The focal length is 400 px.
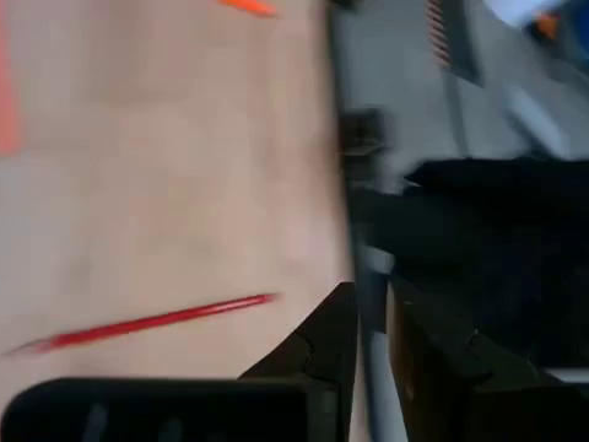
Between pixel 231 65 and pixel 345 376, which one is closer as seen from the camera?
pixel 345 376

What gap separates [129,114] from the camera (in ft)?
1.04

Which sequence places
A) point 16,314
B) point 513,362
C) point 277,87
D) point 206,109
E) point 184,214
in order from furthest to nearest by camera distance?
point 277,87
point 206,109
point 184,214
point 16,314
point 513,362

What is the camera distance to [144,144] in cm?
31.6

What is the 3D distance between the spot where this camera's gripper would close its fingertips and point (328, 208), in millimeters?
303

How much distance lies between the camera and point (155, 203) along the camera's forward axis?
0.31m

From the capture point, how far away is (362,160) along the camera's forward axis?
0.40 m

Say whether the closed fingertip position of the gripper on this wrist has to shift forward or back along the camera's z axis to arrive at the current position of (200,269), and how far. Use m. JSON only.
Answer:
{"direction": "forward", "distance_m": 0.209}

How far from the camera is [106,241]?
285 millimetres

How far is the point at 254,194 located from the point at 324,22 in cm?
25.5

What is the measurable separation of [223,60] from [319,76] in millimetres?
119

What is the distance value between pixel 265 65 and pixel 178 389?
409 millimetres

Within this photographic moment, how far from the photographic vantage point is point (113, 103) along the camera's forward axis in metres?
0.31

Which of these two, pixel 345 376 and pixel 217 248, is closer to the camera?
pixel 345 376

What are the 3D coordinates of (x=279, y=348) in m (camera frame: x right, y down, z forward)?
(-0.002, 0.021, 0.067)

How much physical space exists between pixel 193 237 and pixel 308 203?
12.4cm

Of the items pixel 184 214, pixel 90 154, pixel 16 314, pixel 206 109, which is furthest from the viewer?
pixel 206 109

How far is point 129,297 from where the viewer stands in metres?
0.28

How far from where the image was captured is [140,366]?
277mm

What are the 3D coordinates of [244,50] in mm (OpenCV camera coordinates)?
(-48, -166, 395)

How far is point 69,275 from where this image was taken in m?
0.27

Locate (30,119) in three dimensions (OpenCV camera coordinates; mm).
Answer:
(-174, -67, 277)

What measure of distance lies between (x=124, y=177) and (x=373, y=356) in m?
0.28

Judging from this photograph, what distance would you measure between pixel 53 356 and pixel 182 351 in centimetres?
7.9

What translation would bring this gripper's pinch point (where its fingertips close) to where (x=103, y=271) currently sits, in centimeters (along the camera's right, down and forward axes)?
(-14.8, 1.4, 17.1)

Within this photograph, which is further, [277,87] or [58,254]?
[277,87]

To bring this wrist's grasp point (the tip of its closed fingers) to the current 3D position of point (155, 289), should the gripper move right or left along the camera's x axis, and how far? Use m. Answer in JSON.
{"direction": "left", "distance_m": 0.119}
